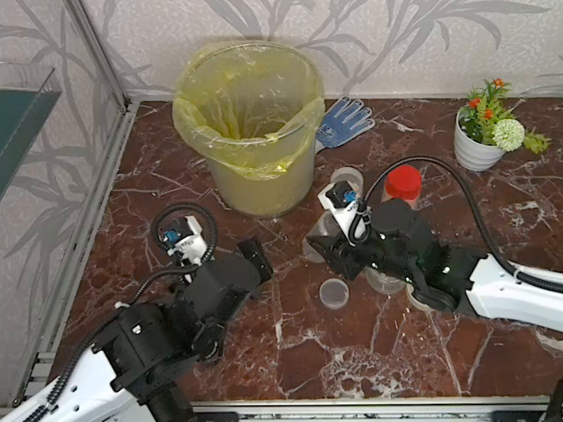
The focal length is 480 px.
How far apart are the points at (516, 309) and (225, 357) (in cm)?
52.3
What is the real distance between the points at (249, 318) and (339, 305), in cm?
16.8
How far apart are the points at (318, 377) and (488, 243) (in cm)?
41.8
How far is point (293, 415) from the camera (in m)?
0.783
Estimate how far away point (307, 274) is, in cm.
93.6
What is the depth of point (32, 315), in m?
0.914
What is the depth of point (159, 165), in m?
1.100
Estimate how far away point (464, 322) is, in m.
0.875
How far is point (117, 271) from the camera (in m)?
0.936
